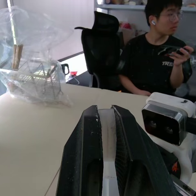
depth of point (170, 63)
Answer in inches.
It's 42.6in away.
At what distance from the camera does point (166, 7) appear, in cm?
Roughly 92.7cm.
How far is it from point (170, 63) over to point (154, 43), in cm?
Somewhere around 16.9cm.
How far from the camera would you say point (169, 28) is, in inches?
Depth: 39.1in.
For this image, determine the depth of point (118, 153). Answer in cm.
It's roughly 7.8cm from the lens.
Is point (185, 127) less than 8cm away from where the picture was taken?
no
